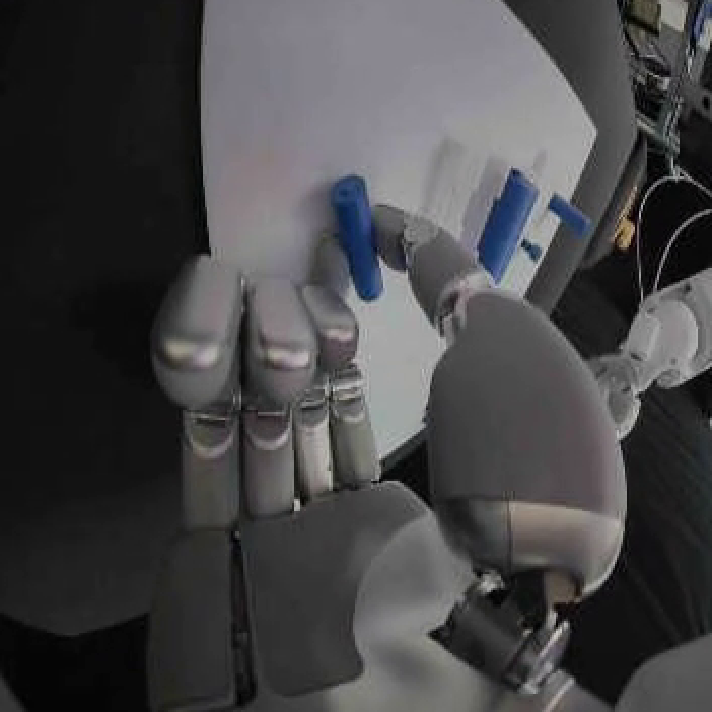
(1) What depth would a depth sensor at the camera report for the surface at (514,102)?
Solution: Close to 116 millimetres.
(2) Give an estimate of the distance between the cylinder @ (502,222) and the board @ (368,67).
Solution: Estimated: 108 millimetres.
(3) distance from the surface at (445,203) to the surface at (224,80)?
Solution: Around 122 millimetres.
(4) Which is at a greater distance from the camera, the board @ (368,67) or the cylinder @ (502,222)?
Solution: The cylinder is deeper.
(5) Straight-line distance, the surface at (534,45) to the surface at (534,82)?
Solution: Straight line: 21 millimetres.
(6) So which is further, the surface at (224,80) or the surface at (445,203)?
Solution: The surface at (445,203), by depth.
